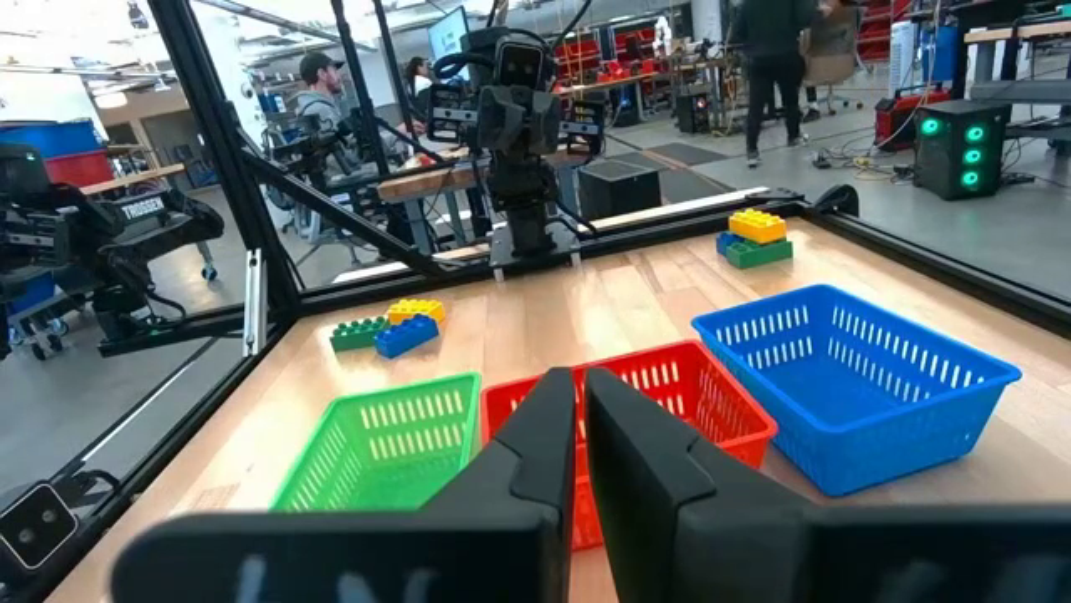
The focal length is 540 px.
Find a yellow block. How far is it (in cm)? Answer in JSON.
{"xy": [757, 225], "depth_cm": 59.5}
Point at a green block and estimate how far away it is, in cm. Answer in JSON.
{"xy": [355, 335], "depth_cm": 61.7}
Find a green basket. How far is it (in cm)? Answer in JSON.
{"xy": [392, 444], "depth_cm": 39.6}
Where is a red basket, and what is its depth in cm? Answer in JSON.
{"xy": [675, 371], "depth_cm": 37.3}
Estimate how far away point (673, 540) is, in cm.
6.3
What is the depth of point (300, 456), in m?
0.332
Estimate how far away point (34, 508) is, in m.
0.356
